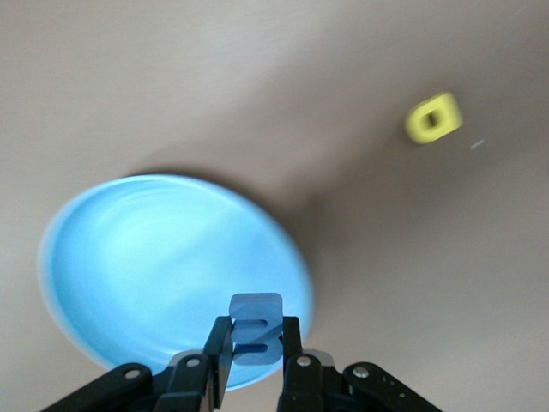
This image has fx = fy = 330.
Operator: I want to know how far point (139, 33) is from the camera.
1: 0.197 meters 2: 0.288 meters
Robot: 1
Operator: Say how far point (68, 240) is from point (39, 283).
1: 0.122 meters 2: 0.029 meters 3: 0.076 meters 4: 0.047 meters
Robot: 3
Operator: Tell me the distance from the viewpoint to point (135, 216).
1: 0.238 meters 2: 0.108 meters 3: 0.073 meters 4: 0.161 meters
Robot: 1
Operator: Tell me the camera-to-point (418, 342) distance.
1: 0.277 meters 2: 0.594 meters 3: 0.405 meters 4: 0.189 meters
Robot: 1
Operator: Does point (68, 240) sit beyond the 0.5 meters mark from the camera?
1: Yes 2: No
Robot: 2
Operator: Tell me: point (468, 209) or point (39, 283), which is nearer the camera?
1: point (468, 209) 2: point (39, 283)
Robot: 1
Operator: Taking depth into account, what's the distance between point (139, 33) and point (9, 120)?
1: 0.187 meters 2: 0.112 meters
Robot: 2
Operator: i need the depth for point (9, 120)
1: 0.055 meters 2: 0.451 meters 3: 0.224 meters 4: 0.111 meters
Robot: 3
